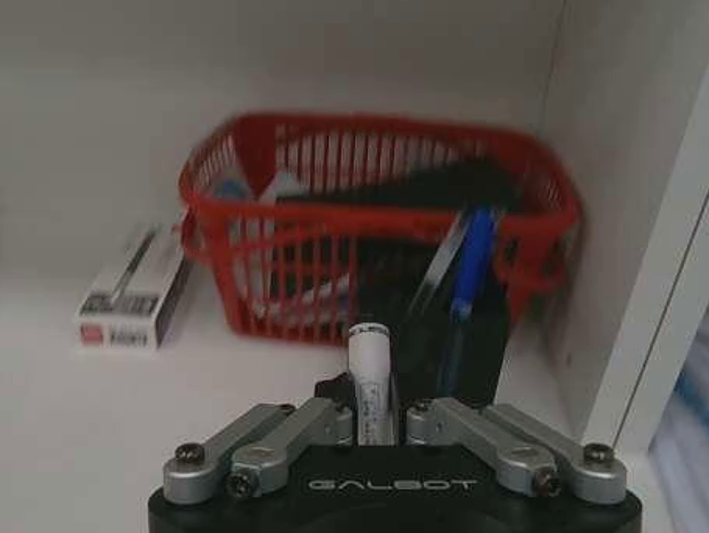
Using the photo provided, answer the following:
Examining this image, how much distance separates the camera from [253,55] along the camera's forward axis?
509 mm

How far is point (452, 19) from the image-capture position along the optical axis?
47.9 centimetres

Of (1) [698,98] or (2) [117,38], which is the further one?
(2) [117,38]

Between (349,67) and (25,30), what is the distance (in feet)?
0.926

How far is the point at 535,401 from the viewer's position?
0.428 m

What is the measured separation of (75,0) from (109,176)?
0.153 m

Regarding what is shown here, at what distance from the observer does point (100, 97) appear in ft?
1.759

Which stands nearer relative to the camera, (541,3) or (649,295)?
(649,295)

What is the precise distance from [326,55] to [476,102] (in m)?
0.133

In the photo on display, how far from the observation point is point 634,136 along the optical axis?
0.336 meters

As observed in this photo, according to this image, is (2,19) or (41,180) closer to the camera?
(2,19)

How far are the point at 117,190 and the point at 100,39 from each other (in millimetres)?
137

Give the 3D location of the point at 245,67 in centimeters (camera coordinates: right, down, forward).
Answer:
(-9.3, -17.0, 51.5)

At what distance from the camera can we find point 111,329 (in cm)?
40.9

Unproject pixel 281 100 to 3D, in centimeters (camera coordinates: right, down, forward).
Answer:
(-6.5, -14.7, 53.6)

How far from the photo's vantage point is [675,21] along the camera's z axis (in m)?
0.290

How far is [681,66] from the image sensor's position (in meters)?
0.285
